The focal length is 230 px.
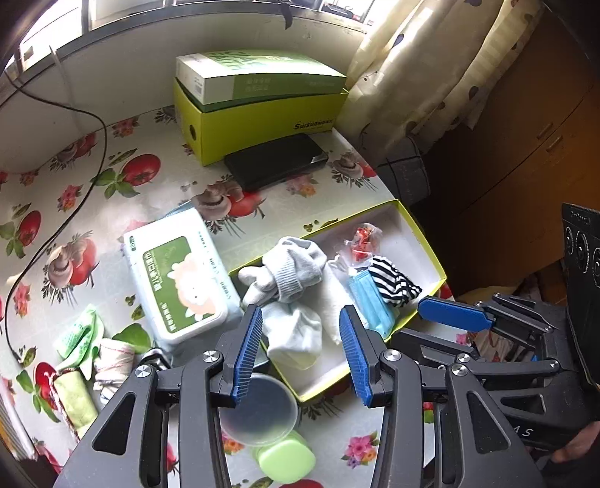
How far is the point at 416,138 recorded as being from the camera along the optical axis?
29.57 inches

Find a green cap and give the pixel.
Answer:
(287, 460)

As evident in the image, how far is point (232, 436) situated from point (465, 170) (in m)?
1.056

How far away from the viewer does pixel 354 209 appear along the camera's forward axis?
358 mm

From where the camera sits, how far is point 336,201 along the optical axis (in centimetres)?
35.6

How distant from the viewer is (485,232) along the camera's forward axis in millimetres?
758

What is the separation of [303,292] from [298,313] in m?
0.029

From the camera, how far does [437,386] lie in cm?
6.1

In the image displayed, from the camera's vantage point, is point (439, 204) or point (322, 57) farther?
point (439, 204)

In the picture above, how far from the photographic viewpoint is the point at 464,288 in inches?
35.85

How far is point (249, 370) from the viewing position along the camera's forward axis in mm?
83

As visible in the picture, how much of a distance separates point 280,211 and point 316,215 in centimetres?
5.2

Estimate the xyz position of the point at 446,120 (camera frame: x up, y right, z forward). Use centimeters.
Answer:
(44.9, 52.7, 63.1)

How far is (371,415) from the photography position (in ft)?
0.749

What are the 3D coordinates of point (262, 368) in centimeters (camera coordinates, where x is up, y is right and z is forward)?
(-12.4, -3.7, 20.5)

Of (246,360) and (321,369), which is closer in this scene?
(246,360)

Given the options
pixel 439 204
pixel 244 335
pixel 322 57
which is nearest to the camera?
pixel 244 335

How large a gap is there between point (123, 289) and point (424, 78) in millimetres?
631
